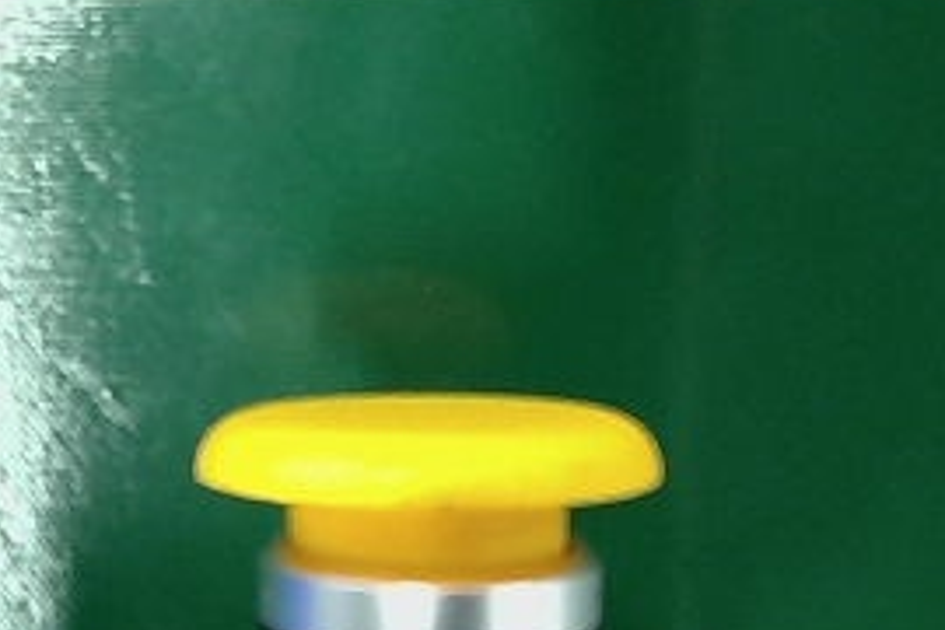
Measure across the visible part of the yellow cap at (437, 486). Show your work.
Actual size ≈ 4.1 cm
Edge pixels: (208, 486), (656, 486)
Apparent size = 656 - 208 = 448 px
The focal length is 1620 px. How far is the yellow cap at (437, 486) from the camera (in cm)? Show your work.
Depth = focal length · actual size / apparent size = 1620 · 4.1 / 448 = 14.8 cm
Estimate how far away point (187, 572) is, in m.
0.18
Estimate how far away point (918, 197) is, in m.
0.18
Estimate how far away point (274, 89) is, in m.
0.18
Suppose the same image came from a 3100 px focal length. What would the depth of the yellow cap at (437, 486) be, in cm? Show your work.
Depth = focal length · actual size / apparent size = 3100 · 4.1 / 448 = 28.4 cm
